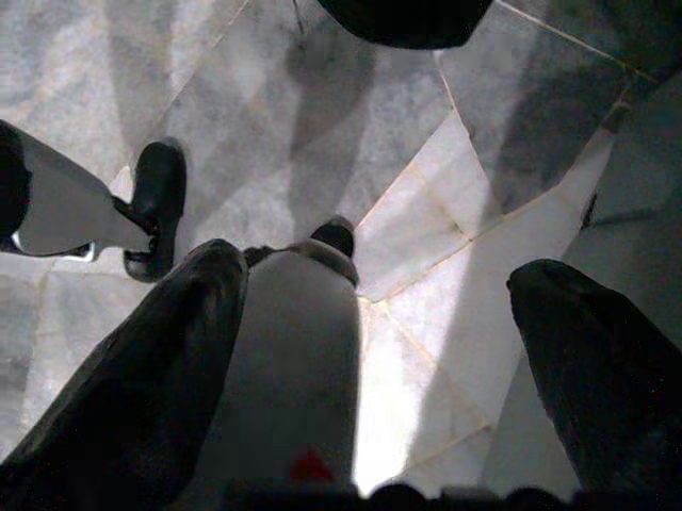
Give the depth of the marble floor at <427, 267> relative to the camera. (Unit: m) Approximately 0.596 m.
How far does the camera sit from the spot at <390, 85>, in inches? Approximately 22.6 in.
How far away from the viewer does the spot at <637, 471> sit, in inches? Approximately 2.4 in.
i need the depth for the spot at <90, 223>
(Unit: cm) Approximately 39.0 cm.
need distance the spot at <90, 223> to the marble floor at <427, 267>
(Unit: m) Approximately 0.406 m.
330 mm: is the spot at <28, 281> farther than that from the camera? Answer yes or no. Yes.
